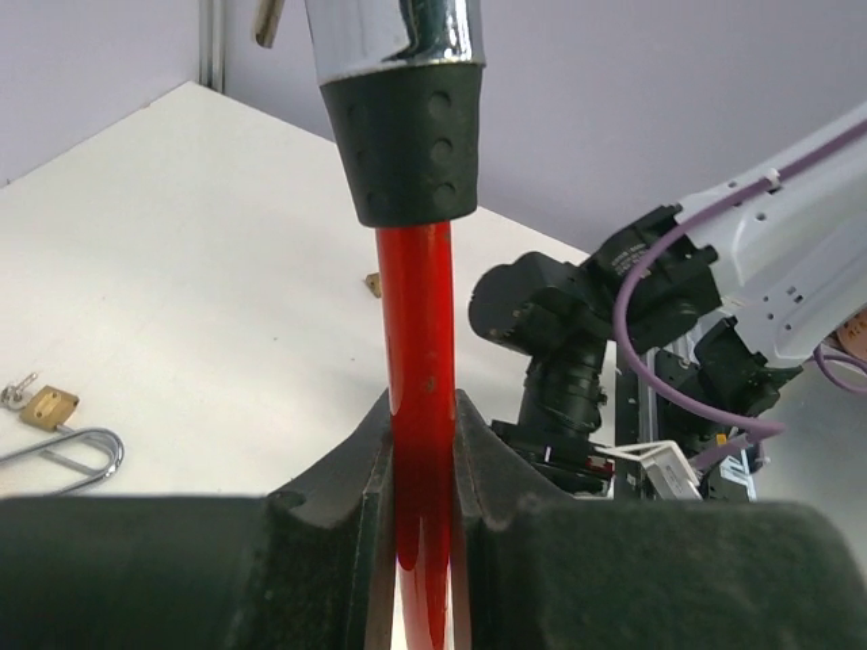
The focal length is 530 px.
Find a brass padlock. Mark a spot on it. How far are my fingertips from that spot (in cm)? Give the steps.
Where the fingertips would meet: pixel (423, 398), depth: about 14.9 cm
Brass padlock: pixel (52, 405), depth: about 40.3 cm
Forward = object depth - fingertip depth = 40.3 - 14.9 = 25.4 cm
Right of the fingertips: about -29.4 cm
Down from the fingertips: about 3.8 cm
Distance = sqrt(forward^2 + right^2 + down^2) = sqrt(25.4^2 + (-29.4)^2 + 3.8^2) = 39.0 cm
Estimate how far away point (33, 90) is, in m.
0.525
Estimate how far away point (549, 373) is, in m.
0.397
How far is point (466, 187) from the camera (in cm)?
8.0
